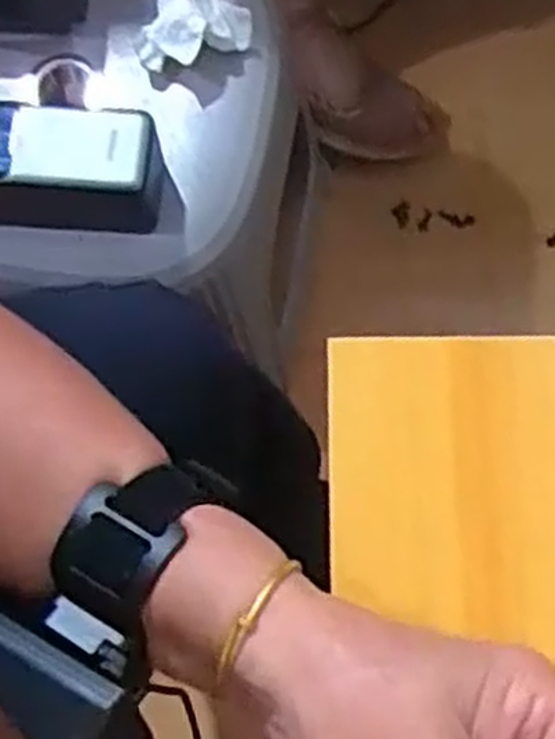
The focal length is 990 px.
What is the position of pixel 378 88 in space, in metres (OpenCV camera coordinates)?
(0.091, -0.252, 0.890)

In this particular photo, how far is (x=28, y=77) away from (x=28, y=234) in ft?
0.36

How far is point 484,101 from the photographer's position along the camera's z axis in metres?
0.88

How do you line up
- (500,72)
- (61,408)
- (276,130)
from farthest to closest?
(500,72), (276,130), (61,408)

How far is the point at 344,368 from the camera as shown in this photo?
36.7 centimetres

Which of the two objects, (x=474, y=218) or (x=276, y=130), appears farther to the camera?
(x=474, y=218)

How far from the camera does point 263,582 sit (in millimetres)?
296

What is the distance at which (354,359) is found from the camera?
365 millimetres

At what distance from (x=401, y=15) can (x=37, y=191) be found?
626 millimetres

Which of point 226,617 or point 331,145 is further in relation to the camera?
point 331,145

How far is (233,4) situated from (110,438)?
363mm

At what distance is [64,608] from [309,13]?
0.66 m

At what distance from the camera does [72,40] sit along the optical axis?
2.008 ft

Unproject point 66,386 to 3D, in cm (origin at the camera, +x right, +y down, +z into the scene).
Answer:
(-7.1, 0.6, 34.2)

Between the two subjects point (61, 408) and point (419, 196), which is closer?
point (61, 408)

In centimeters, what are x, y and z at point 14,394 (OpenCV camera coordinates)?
(-8.6, 0.8, 33.5)

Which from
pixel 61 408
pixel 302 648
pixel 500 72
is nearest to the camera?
pixel 302 648

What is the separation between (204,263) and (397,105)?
372mm

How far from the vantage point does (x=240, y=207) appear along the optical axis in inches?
23.61

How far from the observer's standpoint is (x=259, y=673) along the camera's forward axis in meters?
0.29

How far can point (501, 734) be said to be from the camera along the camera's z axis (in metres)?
0.27

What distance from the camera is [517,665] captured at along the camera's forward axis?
0.917ft

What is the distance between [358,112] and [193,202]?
348 millimetres
